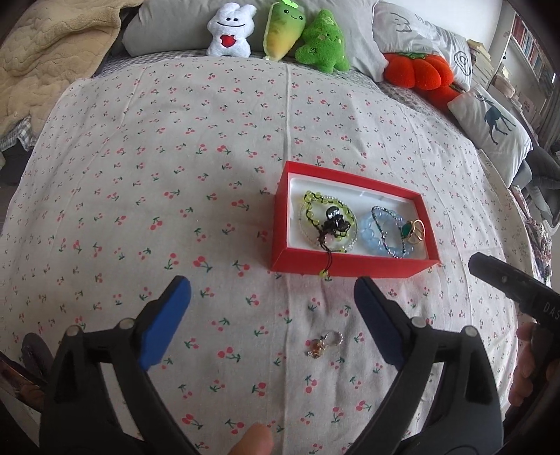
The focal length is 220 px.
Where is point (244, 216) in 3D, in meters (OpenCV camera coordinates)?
(-0.028, -0.004, 0.221)

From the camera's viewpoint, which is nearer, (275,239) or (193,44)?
(275,239)

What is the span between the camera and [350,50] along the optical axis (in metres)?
0.49

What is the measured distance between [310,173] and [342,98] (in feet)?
0.83

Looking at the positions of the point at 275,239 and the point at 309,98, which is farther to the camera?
the point at 309,98

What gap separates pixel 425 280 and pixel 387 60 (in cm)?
81.1

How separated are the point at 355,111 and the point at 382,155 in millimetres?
100

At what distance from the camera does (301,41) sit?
1.434ft

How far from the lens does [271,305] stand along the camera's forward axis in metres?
0.18

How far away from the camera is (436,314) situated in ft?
0.63

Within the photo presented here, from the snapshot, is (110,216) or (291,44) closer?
(110,216)

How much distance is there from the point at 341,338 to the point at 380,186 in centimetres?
16.8

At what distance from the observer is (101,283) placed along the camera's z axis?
0.514ft

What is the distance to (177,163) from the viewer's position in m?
0.24

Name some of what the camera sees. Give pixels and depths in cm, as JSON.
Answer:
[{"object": "bedspread", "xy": [174, 157], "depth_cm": 24.8}, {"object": "red box", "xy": [350, 264], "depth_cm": 17.7}]

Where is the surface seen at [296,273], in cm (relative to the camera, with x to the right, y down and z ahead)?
(2.5, 5.1, 20.3)

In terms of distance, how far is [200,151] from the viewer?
0.26 m

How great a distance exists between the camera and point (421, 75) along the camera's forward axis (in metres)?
0.49
